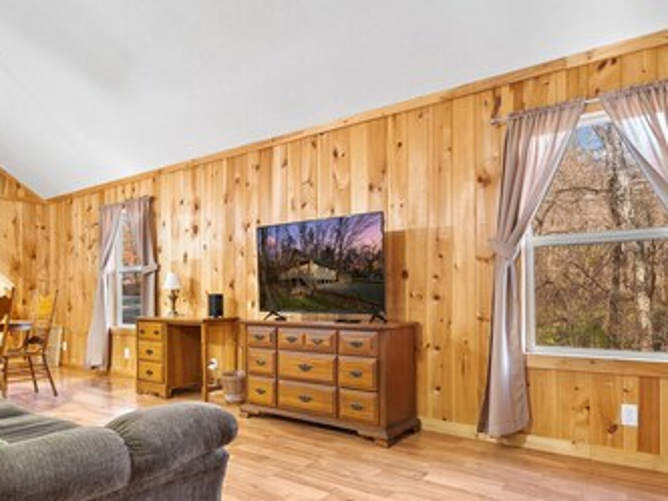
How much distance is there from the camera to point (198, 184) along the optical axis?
4839 mm

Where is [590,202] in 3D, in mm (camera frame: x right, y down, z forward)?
(1581, -275, 2866)

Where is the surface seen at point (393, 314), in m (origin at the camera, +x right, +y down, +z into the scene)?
(0.45, 0.51, 3.44)

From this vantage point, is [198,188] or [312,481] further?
[198,188]

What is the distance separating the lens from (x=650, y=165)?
2566 millimetres

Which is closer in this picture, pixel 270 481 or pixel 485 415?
pixel 270 481

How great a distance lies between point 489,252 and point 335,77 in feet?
5.44

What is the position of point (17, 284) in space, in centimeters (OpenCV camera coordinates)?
(-424, 51, 633)

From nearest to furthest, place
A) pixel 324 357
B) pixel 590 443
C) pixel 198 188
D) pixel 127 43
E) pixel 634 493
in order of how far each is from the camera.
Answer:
pixel 634 493 < pixel 590 443 < pixel 324 357 < pixel 127 43 < pixel 198 188

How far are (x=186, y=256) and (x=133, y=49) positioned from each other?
1956 millimetres

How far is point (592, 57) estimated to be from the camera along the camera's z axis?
2800mm

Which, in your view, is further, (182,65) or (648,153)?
(182,65)

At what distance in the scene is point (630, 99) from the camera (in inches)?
105

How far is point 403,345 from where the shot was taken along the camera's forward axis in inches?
124

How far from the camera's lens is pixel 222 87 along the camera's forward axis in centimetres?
389

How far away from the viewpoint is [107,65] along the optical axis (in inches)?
159

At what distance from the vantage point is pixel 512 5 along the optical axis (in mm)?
2701

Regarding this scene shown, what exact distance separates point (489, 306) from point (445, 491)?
1.28 meters

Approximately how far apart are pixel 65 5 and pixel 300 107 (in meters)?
1.82

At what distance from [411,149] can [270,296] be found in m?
1.58

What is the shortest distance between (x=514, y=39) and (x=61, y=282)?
241 inches

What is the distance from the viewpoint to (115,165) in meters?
5.36

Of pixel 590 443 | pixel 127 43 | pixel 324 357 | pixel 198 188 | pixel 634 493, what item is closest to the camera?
pixel 634 493
